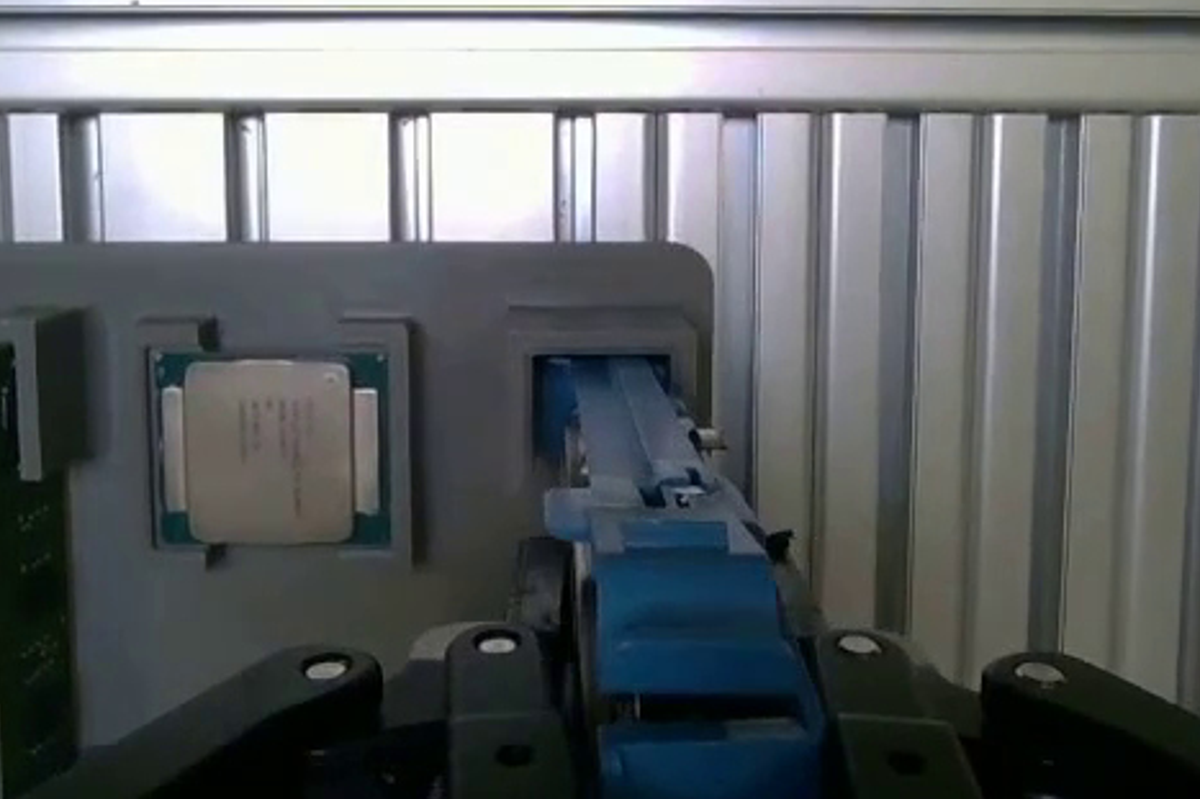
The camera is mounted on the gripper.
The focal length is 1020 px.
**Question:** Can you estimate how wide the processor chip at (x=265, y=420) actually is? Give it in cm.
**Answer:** 3.8 cm.

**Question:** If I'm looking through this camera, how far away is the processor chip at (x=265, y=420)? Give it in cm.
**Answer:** 22.6 cm.

